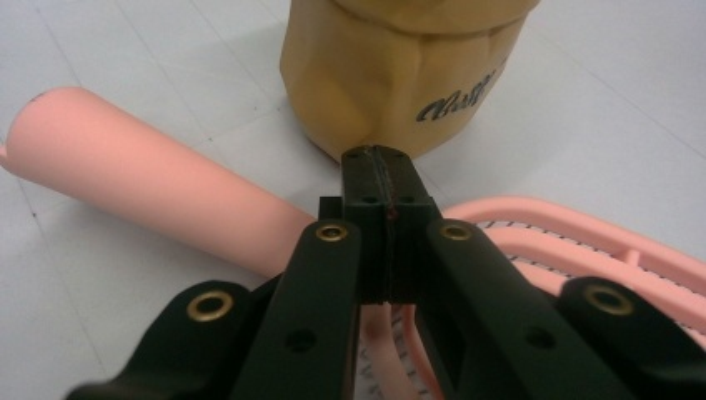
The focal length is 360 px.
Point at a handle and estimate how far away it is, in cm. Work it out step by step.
Location: (157, 192)
Endpoints: (140, 224), (174, 140)
Apparent span = √((174 − 140)² + (224 − 140)²) = 91 px
Actual span ≈ 2.5 cm
Distance from the camera = focal length × actual span ÷ apparent span = 360 × 2.5 ÷ 91 = 9.9 cm
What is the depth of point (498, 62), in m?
0.118
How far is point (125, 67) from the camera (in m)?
0.152
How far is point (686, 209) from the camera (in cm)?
15.2
